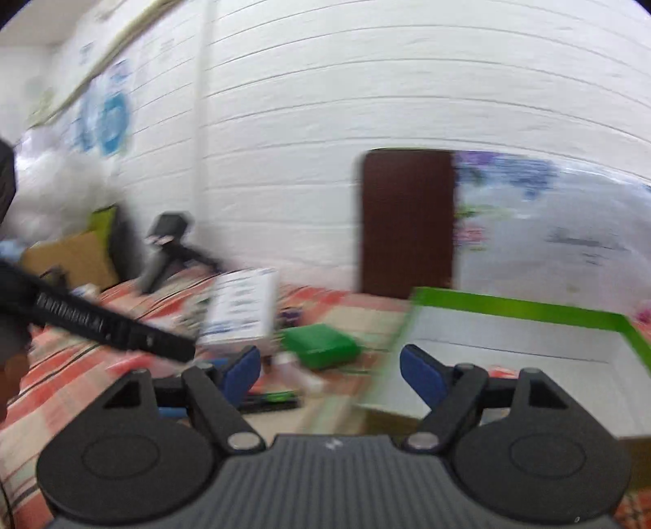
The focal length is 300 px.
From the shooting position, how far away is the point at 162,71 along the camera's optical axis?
550 mm

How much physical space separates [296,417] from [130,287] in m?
0.517

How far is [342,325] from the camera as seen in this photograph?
37.2 centimetres

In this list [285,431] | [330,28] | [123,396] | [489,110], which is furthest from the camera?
[330,28]

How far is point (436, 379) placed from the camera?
0.103 metres

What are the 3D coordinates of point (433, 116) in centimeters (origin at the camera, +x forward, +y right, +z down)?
(40.4, 15.5, -25.3)

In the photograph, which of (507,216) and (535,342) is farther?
(507,216)

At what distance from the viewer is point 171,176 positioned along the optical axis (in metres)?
0.640

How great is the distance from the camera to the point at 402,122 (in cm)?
42.5

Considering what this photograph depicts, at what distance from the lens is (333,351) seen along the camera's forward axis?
27.9cm

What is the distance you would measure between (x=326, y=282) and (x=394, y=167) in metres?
0.246

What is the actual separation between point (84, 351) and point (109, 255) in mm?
494

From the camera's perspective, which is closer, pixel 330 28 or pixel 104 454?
pixel 104 454

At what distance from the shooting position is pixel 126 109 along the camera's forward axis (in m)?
0.635

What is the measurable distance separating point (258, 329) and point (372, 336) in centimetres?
13.1

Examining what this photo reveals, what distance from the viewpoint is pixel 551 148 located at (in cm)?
34.1

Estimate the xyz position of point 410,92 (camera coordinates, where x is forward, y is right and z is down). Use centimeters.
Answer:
(40.2, 12.2, -29.7)

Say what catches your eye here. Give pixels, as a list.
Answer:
- checked tablecloth (65, 366)
